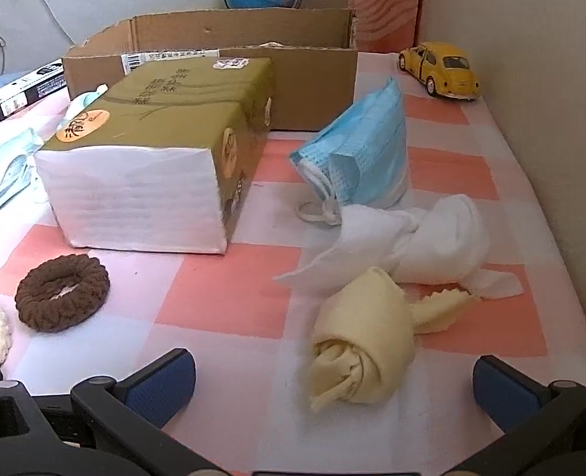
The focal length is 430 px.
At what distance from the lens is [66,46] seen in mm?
1292

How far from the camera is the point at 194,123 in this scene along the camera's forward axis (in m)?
0.185

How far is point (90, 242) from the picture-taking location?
21.0 cm

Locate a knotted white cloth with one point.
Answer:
[427, 241]

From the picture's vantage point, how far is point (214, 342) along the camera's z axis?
0.167 m

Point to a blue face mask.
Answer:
(363, 148)

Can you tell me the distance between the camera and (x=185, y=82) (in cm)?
22.7

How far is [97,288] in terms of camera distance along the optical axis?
175 mm

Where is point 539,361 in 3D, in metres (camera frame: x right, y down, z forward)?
(0.099, 0.050, 0.150)

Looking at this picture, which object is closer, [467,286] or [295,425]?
[295,425]

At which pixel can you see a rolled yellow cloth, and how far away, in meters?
(363, 352), 0.127 meters

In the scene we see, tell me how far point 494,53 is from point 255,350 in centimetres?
34.6

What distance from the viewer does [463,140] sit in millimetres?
300

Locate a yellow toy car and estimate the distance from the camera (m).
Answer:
(441,70), 0.359 m

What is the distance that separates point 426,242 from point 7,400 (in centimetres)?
14.9

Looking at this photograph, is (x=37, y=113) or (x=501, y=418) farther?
(x=37, y=113)

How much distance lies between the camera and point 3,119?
39.2 cm

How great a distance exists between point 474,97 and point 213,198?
293 mm

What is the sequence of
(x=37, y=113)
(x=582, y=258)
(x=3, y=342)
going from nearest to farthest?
1. (x=3, y=342)
2. (x=582, y=258)
3. (x=37, y=113)

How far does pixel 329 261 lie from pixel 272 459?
73 mm

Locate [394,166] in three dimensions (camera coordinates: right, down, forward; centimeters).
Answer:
(5.1, -3.7, 21.5)
